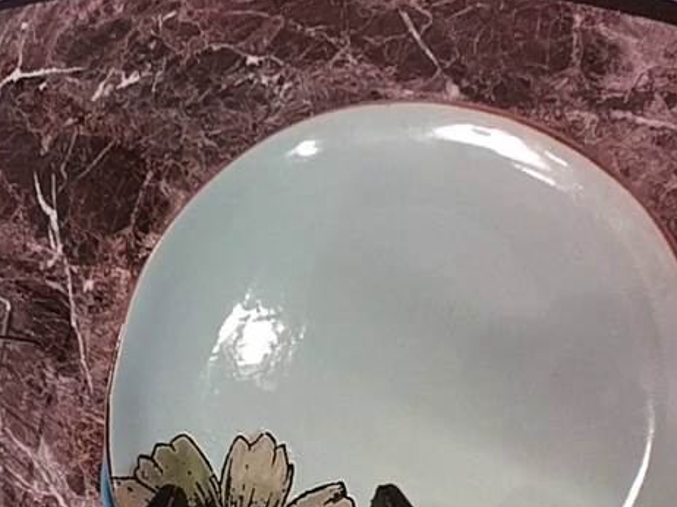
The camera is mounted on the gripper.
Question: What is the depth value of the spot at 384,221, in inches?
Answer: approximately 6.5 inches

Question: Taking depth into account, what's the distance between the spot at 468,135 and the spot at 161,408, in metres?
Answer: approximately 0.144 metres

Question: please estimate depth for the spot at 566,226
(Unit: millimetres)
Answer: approximately 141 millimetres

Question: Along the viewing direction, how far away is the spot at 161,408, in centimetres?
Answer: approximately 17.2 centimetres

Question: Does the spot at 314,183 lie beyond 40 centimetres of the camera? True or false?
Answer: false

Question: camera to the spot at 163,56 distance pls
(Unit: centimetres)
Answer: approximately 30.0 centimetres

